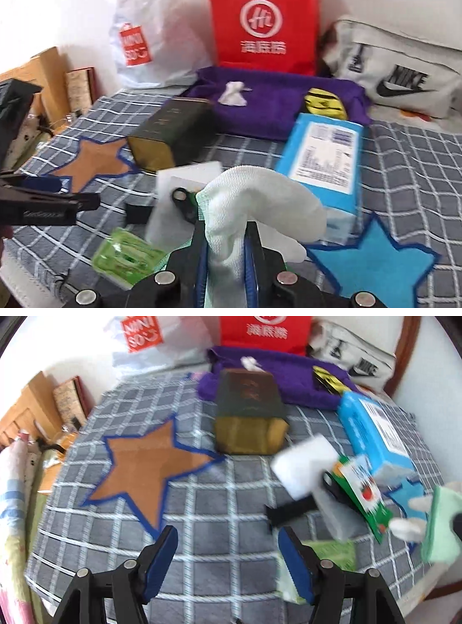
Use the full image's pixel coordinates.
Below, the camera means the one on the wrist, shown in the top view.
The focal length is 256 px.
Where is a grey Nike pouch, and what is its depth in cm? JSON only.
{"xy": [399, 72], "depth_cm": 40.7}
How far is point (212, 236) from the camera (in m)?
0.11
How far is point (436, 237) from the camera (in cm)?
21.6
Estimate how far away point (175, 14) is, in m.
0.49
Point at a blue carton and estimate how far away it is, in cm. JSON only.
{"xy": [324, 159], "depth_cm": 26.3}
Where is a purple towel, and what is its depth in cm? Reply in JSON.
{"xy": [274, 105], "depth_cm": 47.2}
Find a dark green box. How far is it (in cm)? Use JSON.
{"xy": [175, 134], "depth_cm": 32.5}
